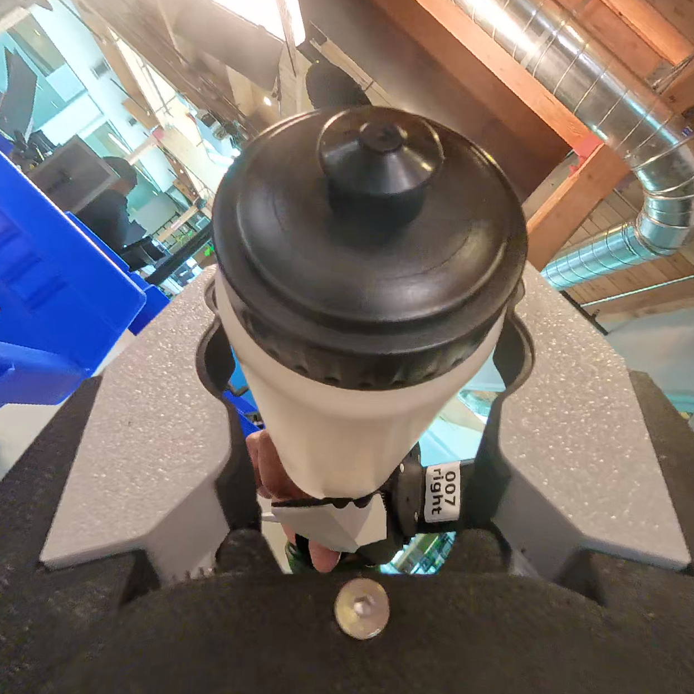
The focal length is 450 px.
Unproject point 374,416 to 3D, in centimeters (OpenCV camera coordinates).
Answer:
(0.6, 1.5, 10.1)

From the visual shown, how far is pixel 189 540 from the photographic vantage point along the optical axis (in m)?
0.07

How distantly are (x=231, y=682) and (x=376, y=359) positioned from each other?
0.156 ft

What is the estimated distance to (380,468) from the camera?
0.16m

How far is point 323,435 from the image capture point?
0.405 feet

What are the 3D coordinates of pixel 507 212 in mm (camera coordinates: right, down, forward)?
(35, -29, 93)

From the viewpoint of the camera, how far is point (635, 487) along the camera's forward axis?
0.223ft

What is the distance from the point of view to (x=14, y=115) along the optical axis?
2.41 meters

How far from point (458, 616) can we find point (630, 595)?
0.02 meters

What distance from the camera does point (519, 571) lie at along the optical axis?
0.07m

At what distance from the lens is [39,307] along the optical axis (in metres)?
0.27

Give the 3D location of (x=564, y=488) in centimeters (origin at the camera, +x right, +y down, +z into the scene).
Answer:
(3.3, 2.1, 6.8)

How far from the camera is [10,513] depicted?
0.224 ft

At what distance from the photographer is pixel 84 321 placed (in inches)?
10.76
